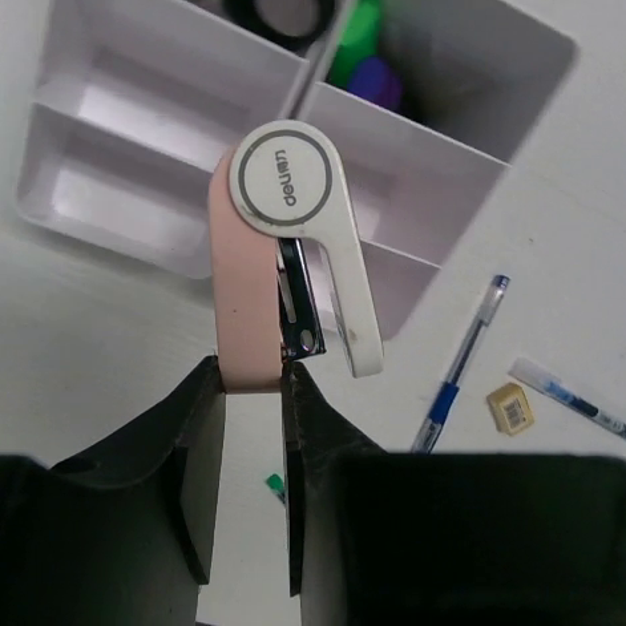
the beige eraser at pixel (509, 403) how wide
(Unit: cm)
2.6 cm
Please determine how far apart the blue-white pen at pixel (526, 372) and the blue pen at pixel (425, 439) are. (Unit: cm)
9.2 cm
How far back from the lens is the beige eraser at pixel (509, 403), in cm?
37.4 cm
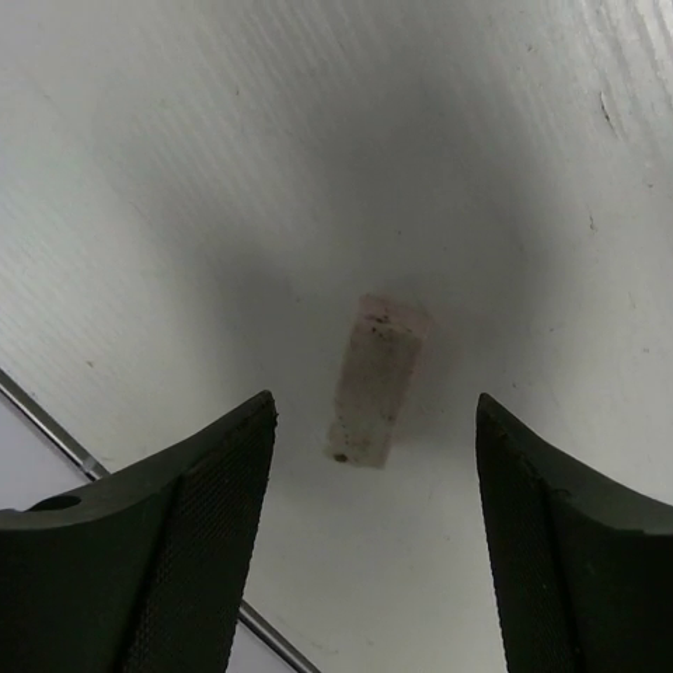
How far back from the lens is the beige eraser at pixel (389, 332), in cm?
14.2 cm
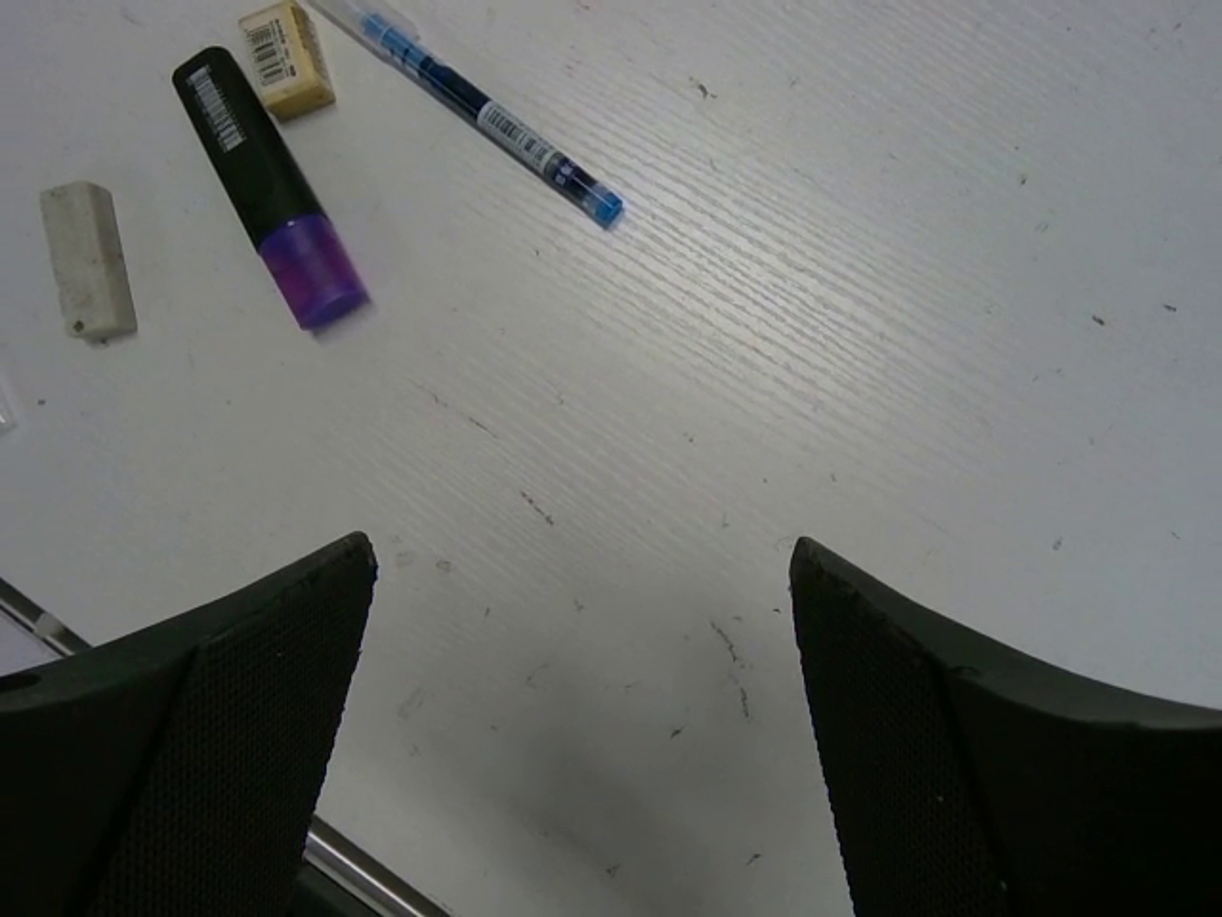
How far back from the lens is the grey eraser at pixel (79, 211), in cm?
26.9 cm
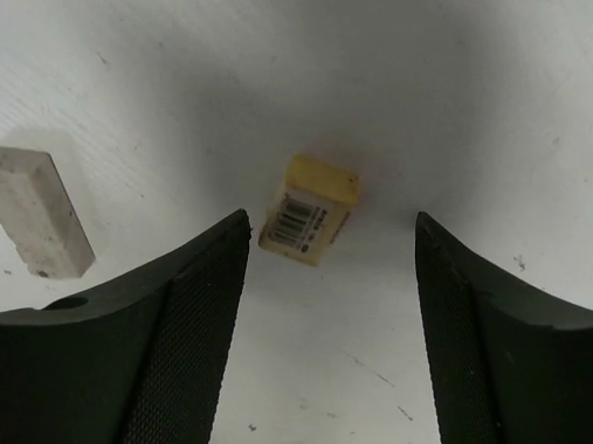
How far back from the lens is the beige barcoded eraser at pixel (317, 198), in cm?
13.1 cm
